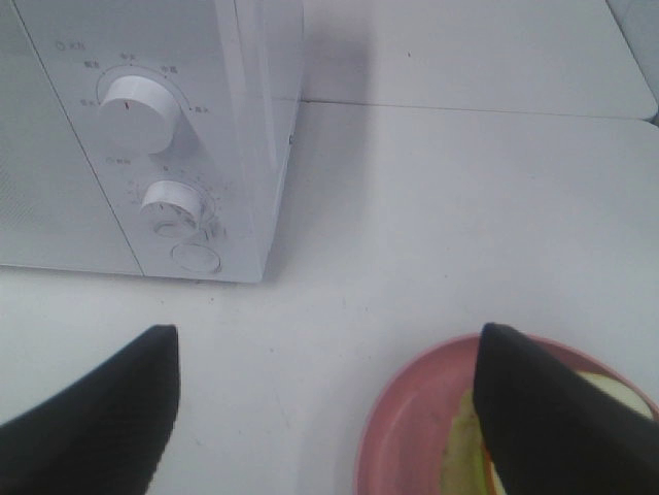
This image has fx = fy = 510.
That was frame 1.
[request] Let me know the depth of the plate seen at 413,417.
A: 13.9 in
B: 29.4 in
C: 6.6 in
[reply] A
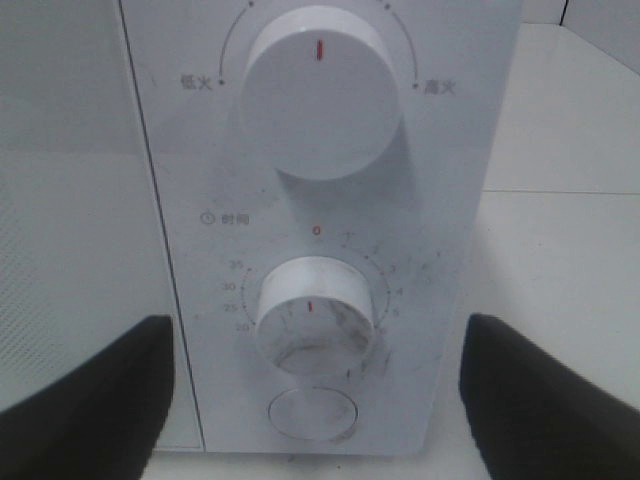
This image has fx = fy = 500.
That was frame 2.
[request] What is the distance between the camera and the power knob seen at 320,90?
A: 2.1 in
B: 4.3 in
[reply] B
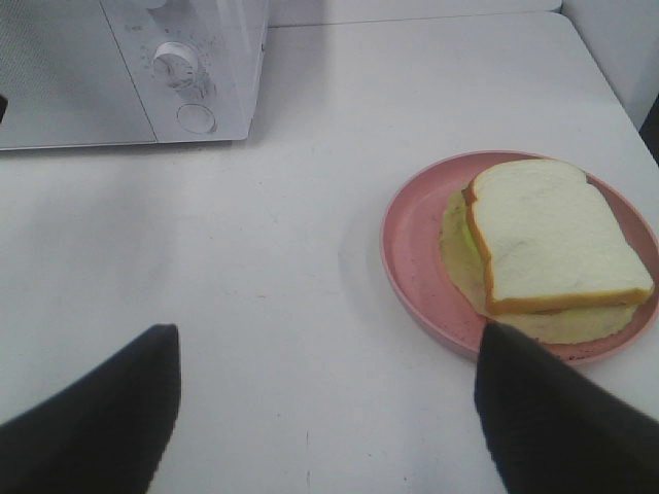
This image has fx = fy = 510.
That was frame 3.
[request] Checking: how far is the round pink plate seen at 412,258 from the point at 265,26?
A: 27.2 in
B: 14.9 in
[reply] B
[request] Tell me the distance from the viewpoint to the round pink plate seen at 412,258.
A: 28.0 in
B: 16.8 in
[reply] B
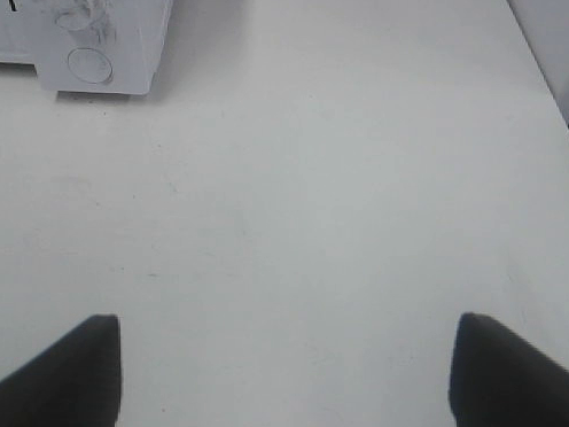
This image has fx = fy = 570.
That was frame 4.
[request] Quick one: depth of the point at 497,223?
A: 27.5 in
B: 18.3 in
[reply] B
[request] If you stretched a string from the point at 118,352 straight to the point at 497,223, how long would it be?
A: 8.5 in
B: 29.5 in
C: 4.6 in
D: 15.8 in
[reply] D
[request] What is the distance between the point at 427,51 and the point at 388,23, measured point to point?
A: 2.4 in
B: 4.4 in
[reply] A
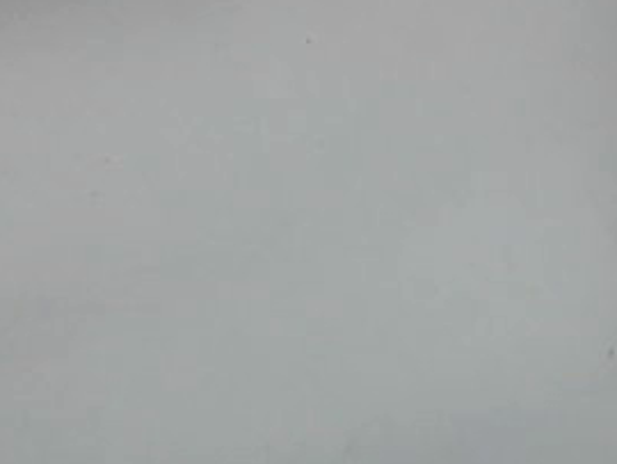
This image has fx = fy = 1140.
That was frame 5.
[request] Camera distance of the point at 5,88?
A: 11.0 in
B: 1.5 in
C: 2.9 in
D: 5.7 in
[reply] A
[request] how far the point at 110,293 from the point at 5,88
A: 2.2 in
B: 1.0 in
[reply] A
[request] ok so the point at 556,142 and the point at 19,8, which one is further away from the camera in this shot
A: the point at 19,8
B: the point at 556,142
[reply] B
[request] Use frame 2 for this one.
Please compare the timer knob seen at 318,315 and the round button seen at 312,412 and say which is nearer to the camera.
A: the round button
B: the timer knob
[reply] B
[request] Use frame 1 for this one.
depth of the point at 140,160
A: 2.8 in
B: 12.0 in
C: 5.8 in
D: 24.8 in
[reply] B
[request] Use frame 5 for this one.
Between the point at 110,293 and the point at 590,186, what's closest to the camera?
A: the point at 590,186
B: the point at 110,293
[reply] B
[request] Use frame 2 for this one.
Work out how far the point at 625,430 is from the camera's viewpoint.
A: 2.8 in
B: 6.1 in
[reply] A
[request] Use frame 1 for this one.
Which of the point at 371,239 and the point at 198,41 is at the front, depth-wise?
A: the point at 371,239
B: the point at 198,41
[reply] B
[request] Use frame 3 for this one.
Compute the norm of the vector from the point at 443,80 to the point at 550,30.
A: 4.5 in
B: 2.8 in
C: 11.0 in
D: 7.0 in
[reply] D
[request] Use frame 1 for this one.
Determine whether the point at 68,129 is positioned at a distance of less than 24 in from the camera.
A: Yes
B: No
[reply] A
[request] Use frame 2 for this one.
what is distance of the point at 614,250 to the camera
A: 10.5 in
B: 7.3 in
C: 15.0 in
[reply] C
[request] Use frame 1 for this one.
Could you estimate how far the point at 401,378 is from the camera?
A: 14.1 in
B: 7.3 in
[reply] A
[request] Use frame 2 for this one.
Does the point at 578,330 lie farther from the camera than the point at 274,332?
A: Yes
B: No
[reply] A
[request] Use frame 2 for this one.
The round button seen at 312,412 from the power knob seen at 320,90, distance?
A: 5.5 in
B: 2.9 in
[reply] A
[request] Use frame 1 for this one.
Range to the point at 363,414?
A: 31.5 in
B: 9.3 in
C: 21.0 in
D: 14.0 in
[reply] D
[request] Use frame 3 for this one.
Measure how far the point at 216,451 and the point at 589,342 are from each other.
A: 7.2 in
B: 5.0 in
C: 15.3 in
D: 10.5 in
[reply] D
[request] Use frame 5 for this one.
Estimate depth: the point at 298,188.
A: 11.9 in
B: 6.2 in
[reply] A
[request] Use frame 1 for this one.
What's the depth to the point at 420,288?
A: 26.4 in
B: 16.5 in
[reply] B
